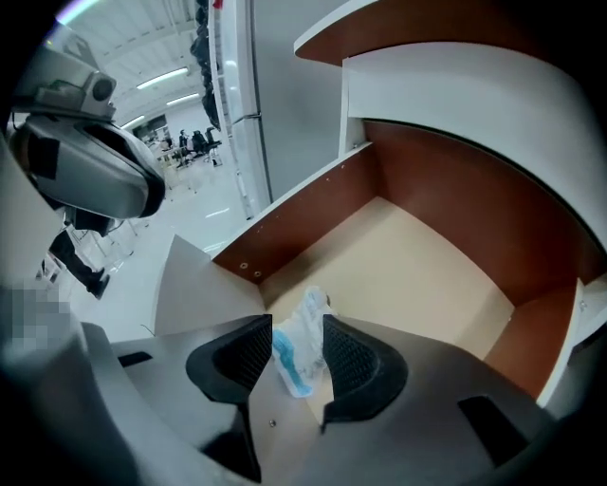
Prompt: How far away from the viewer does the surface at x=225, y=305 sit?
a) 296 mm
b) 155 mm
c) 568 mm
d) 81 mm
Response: b) 155 mm

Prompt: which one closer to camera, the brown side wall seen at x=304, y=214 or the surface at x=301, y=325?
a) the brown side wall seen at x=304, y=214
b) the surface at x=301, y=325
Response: b) the surface at x=301, y=325

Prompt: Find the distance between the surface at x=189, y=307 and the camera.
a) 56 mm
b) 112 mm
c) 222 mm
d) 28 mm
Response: b) 112 mm

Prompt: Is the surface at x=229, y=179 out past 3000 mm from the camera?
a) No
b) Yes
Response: a) No

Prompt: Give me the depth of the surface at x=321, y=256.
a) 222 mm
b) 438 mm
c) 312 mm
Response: a) 222 mm

